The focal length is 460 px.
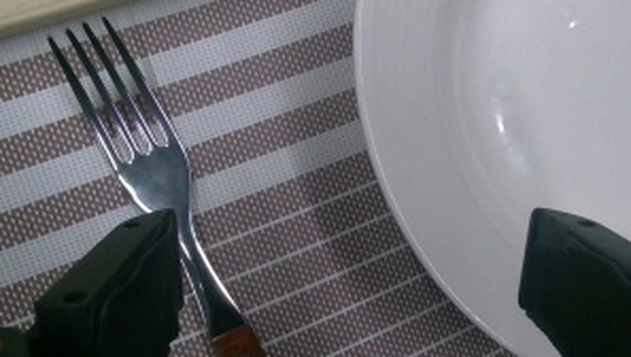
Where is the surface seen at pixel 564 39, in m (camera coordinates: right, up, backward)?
(0.097, 0.054, -0.183)

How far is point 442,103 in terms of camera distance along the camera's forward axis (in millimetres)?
155

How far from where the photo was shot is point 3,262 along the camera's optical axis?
14.6 centimetres

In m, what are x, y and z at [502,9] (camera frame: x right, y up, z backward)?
(0.070, 0.063, -0.178)

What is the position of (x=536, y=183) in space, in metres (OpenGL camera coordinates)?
(0.085, -0.002, -0.178)

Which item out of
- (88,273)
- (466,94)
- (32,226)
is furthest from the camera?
(466,94)

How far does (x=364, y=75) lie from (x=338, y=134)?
0.036 metres

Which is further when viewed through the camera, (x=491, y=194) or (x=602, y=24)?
(x=602, y=24)

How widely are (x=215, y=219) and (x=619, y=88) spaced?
0.166 m

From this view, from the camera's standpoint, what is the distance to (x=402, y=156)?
0.461 feet

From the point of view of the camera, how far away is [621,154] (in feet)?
0.601

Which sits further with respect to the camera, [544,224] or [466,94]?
[466,94]

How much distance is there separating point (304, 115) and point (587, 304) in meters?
0.113

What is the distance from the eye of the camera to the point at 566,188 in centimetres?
17.9

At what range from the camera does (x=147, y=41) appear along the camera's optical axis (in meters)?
0.161

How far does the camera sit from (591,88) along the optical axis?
7.26 inches

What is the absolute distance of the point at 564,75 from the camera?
183 millimetres

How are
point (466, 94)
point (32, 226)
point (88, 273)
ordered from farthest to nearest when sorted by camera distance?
point (466, 94) > point (32, 226) > point (88, 273)

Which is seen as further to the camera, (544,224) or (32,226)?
(32,226)

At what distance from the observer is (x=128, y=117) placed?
15.7cm

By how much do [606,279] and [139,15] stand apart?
0.513ft
